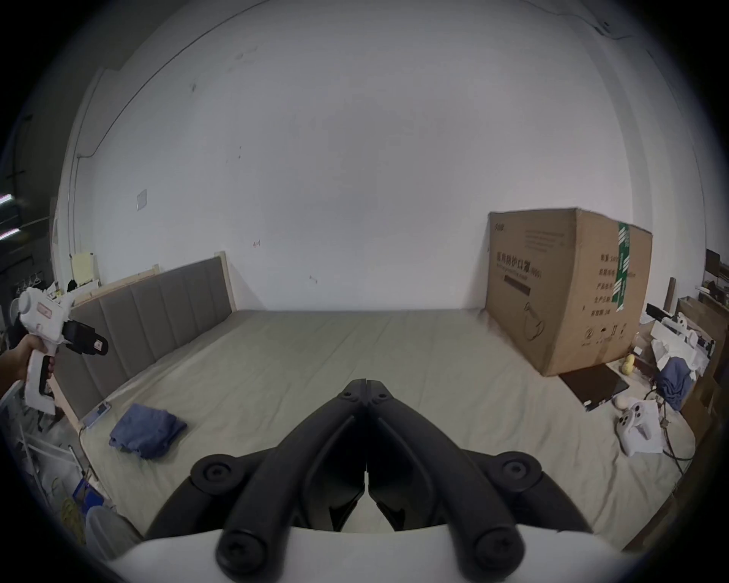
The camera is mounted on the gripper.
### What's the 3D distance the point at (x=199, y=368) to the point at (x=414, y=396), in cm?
75.1 cm.

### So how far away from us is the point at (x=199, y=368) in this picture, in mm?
620 mm.

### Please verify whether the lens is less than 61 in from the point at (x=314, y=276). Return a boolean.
True

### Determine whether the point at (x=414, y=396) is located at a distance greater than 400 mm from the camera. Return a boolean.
True

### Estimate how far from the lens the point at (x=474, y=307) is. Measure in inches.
41.8 in.

